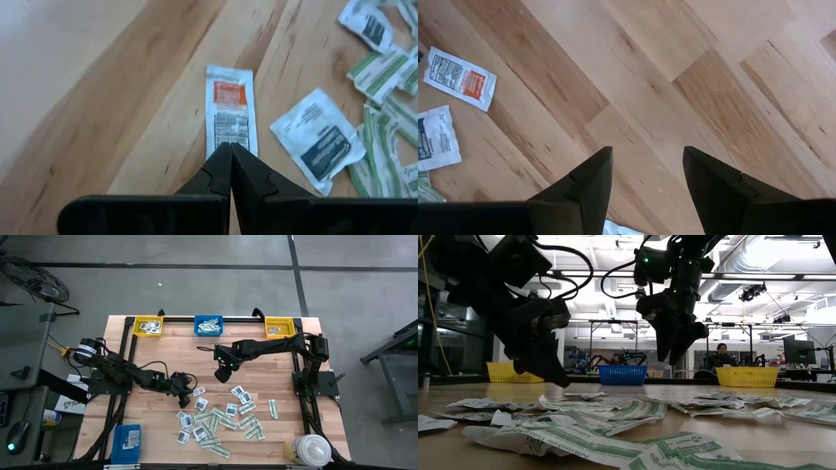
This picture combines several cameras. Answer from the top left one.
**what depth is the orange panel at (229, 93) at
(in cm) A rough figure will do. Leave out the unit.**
13

